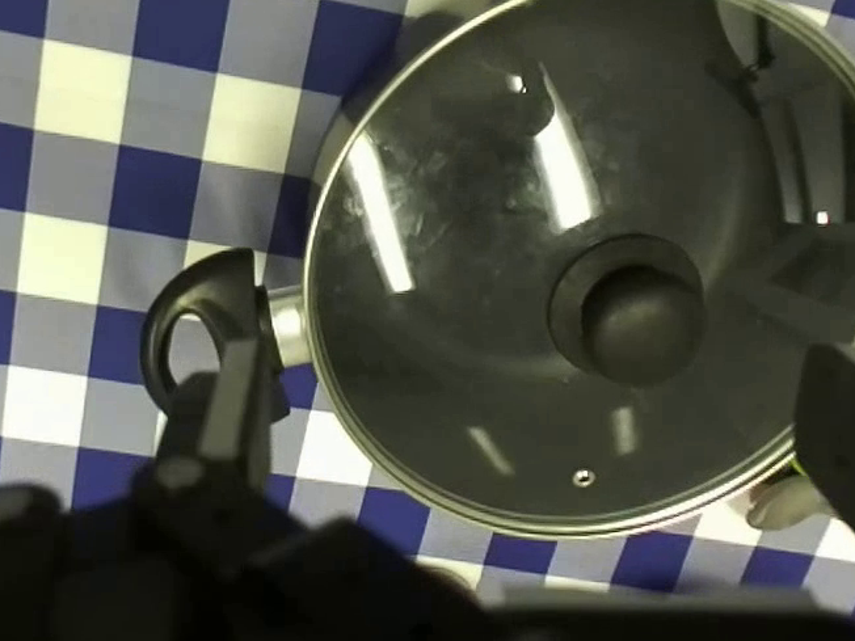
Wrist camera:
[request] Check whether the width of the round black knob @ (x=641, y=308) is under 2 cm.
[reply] No
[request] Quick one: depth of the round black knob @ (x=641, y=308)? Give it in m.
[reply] The round black knob @ (x=641, y=308) sits about 0.349 m away.
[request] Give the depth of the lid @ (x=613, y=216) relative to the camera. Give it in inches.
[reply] The lid @ (x=613, y=216) sits about 15.7 in away.
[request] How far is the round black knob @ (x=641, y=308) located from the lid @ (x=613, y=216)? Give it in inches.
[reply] Somewhere around 2.4 in.
